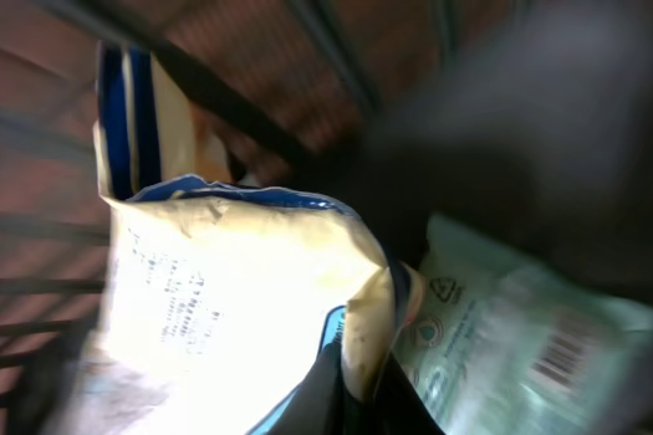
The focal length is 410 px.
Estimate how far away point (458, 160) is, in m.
0.164
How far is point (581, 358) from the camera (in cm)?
14.4
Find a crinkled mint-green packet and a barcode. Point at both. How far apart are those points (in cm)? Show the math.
Crinkled mint-green packet: pixel (485, 366), depth ≈ 14.9 cm
Barcode: pixel (560, 364), depth ≈ 14.4 cm
Difference across the image ≈ 2.6 cm
Depth difference = 14.9 - 14.4 = 0.5 cm
Total distance = √(difference across the image² + depth difference²) = √(2.6² + 0.5²) = 2.6 cm
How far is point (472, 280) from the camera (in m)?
0.156
